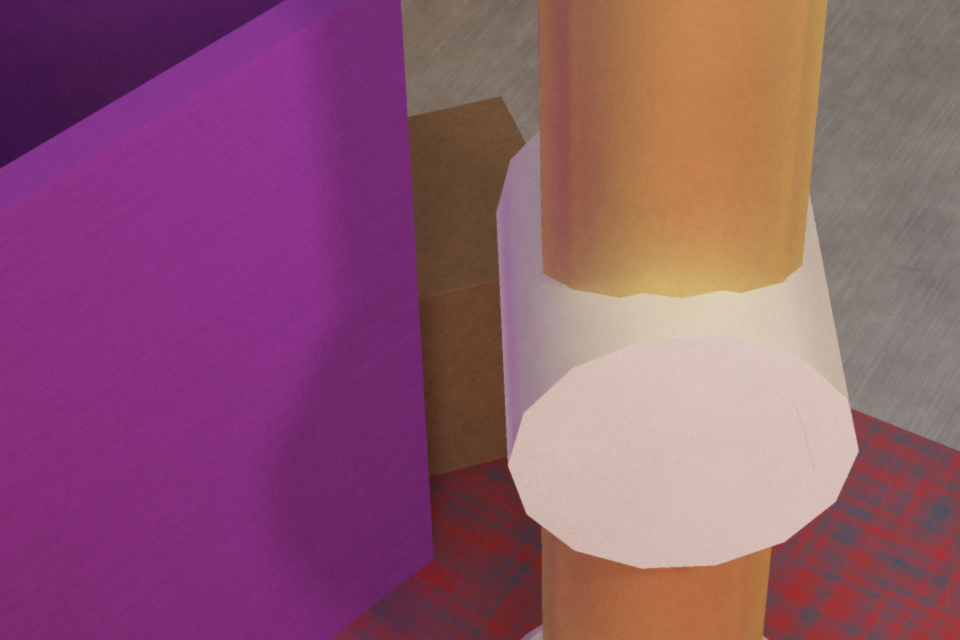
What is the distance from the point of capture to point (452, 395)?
2.330 ft

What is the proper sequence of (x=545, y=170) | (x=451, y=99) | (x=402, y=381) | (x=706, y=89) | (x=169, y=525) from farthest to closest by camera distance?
1. (x=451, y=99)
2. (x=402, y=381)
3. (x=169, y=525)
4. (x=545, y=170)
5. (x=706, y=89)

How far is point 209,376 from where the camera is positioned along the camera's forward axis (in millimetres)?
581

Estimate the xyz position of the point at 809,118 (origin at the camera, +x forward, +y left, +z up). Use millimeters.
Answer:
(459, -65, 40)

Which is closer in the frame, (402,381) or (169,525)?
(169,525)

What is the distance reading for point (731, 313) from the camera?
1.528 feet

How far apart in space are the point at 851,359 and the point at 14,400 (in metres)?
1.325

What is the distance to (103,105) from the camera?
2.248ft

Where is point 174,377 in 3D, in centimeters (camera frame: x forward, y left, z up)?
(57.1, 7.5, -1.4)

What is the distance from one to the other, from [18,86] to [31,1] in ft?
0.149

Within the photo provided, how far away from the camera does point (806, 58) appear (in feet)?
1.448

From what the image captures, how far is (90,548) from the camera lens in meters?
0.581

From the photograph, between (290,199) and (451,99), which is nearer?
(290,199)

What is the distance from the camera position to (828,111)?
79.09 inches

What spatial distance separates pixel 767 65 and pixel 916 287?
57.06 inches

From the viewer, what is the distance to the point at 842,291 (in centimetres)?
185.0

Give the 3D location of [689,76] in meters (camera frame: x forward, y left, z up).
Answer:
(0.429, -0.039, 0.045)

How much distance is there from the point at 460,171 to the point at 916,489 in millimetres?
173

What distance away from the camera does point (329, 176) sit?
0.576 metres

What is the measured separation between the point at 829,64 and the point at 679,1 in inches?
65.70

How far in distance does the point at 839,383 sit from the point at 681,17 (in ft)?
0.313

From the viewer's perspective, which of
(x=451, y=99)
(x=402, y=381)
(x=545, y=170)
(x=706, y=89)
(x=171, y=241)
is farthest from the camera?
(x=451, y=99)

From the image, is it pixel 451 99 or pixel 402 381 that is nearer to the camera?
pixel 402 381
